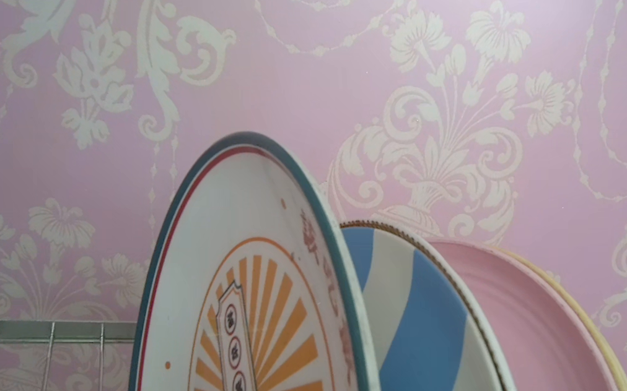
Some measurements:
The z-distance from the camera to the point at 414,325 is 155 millimetres.
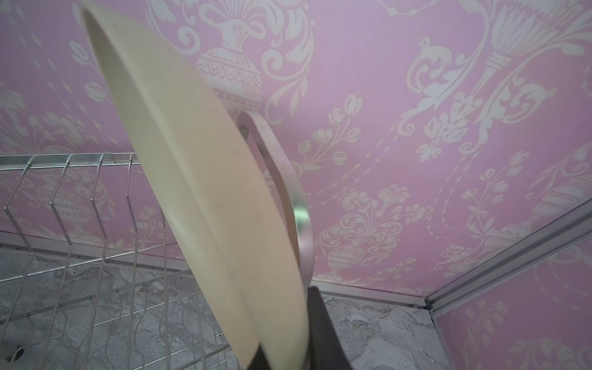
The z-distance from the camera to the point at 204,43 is 221 millimetres.
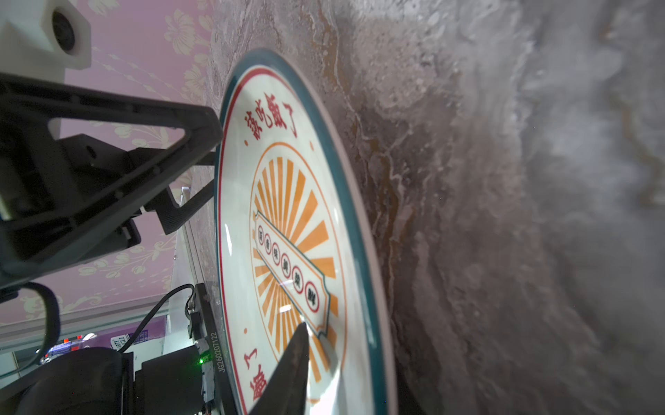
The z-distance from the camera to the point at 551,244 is 58 millimetres.
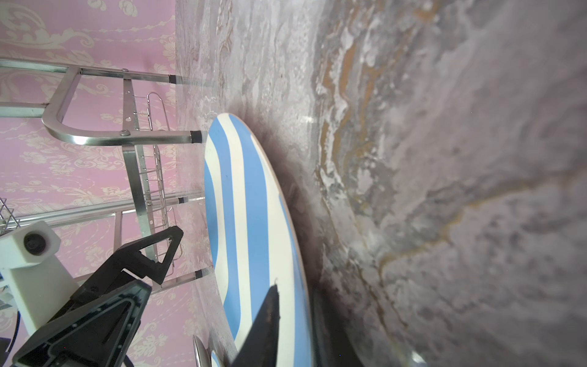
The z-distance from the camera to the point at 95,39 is 356 millimetres.
